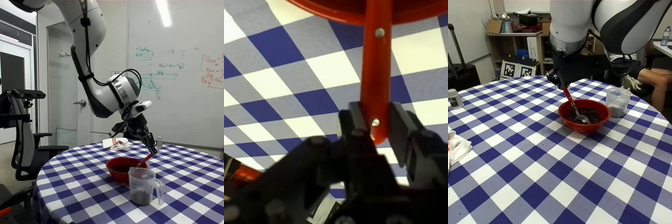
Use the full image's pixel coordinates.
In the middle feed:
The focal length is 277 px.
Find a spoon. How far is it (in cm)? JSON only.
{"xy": [377, 52], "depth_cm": 15.4}
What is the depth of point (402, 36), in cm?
23.2
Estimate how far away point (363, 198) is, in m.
0.087
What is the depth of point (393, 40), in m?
0.237
